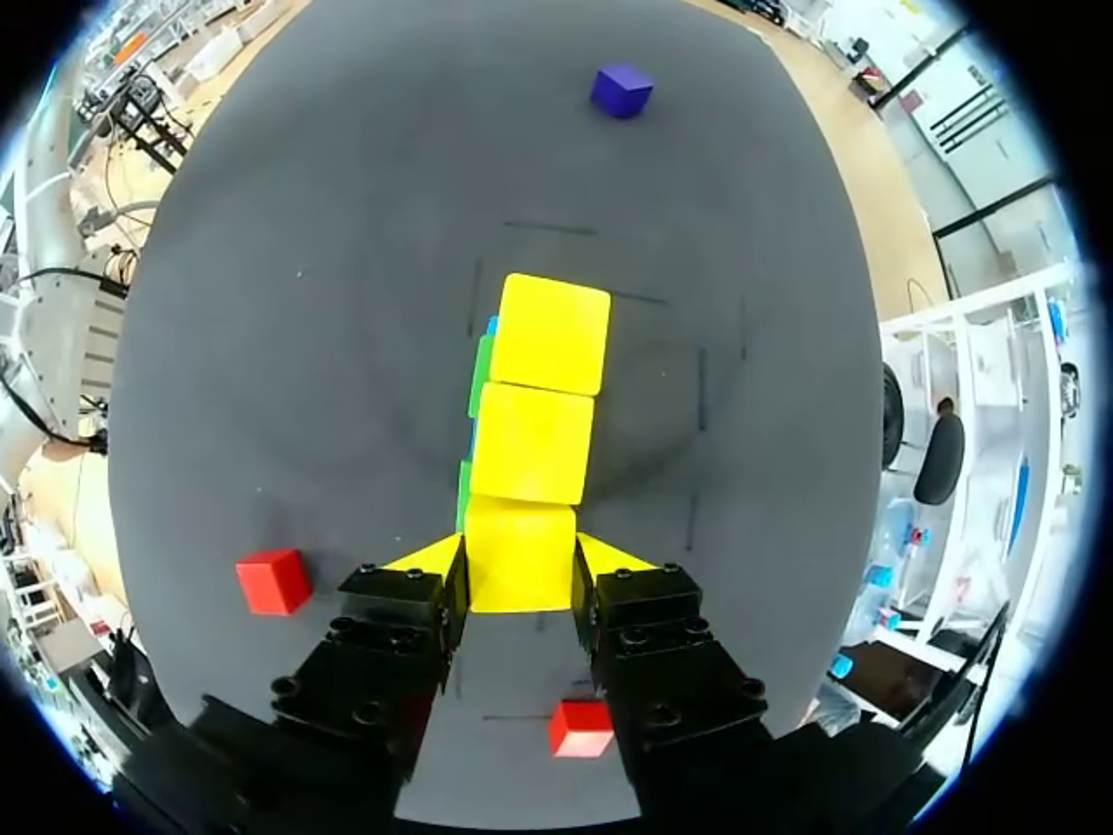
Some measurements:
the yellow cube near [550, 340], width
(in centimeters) 2.9
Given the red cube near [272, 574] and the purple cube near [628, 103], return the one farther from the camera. purple cube
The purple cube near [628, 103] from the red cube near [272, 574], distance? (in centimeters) 36.7
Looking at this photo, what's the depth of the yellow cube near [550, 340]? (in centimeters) 9.7
